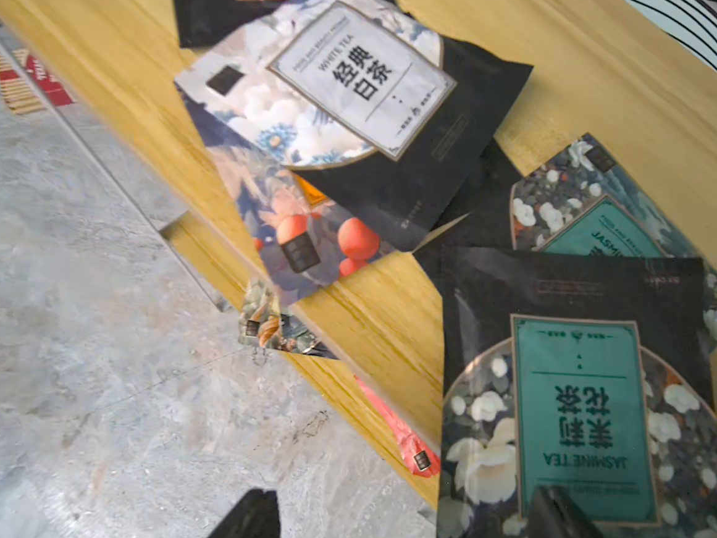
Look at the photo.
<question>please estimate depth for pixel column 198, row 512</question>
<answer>Approx. 39.5 centimetres</answer>
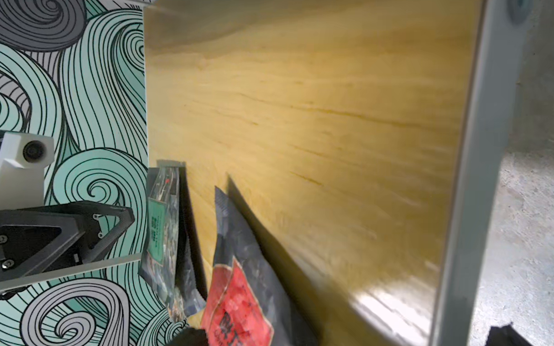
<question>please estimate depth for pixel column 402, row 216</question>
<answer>Approx. 6.2 centimetres</answer>
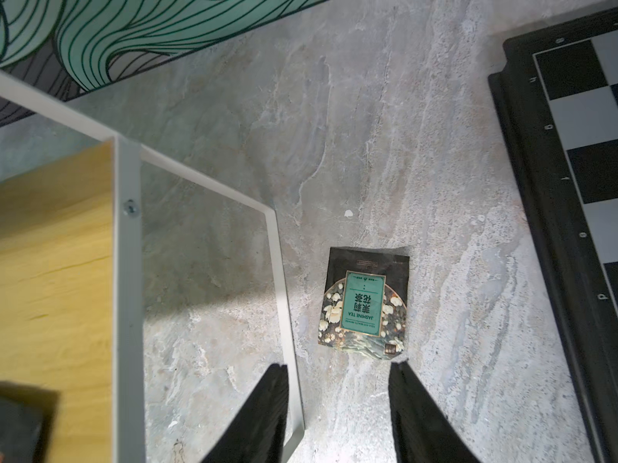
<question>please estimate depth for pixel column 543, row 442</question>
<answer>Approx. 18.5 centimetres</answer>
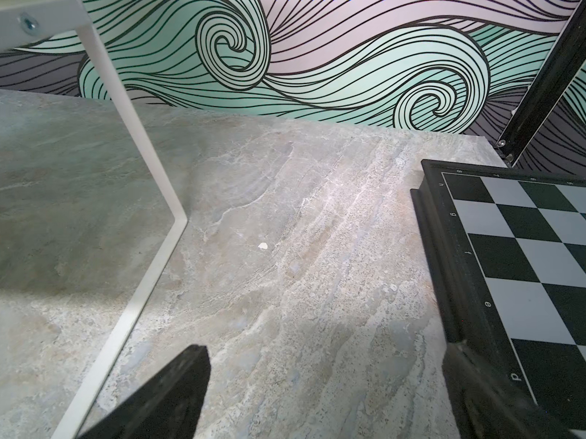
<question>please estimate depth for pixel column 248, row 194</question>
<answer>Approx. 27.7 centimetres</answer>
